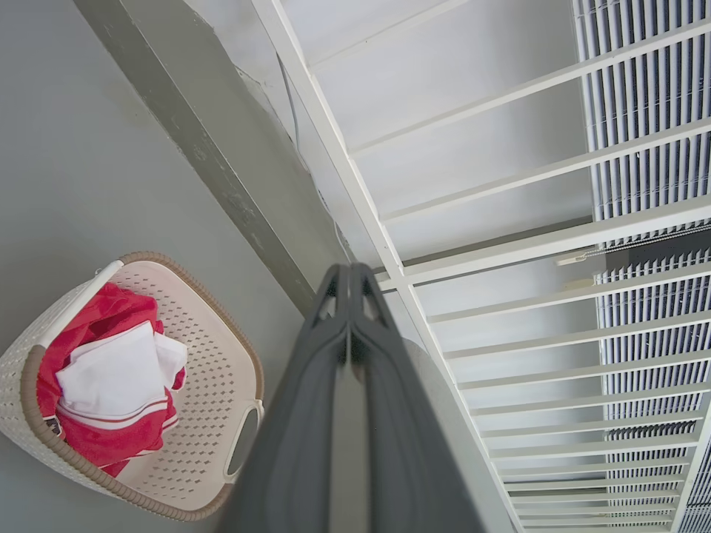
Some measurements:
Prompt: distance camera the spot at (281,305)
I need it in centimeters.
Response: Close to 86.4cm.

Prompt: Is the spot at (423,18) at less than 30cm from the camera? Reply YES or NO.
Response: NO.

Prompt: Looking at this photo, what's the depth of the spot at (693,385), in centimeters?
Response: The camera is 114.3cm from the spot at (693,385).

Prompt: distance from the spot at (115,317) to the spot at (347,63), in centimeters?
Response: Roughly 79.5cm.

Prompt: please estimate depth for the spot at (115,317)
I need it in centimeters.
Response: I'd say 40.3cm.

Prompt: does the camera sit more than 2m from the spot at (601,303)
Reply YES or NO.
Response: NO.

